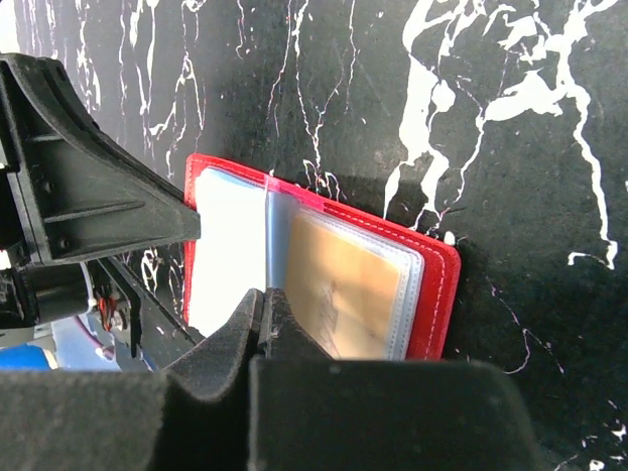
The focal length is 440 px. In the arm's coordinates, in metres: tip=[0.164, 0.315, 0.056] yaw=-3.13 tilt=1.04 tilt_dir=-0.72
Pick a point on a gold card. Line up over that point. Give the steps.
Gold card: at (341, 286)
Going straight down, the gripper lands at: (330, 278)
Error right in the image ≈ 0.006 m
Error up in the image ≈ -0.002 m
Image right, in the arm's axes = (cos(yaw), sin(yaw)) = (cos(-3.13), sin(-3.13)) = (-1.000, -0.012)
Image up, in the arm's axes = (-sin(yaw), cos(yaw)) = (0.012, -1.000)
Move = error right × image right + error up × image up = 0.006 × (-1.000, -0.012) + (-0.002) × (0.012, -1.000) = (-0.006, 0.002) m
Target = tip + move = (0.164, 0.315) + (-0.006, 0.002) = (0.158, 0.317) m
Distance to move = √((-0.006)² + 0.002²) = 0.006 m
Lined up to begin with (within 0.02 m)? 0.006 < 0.02, so yes
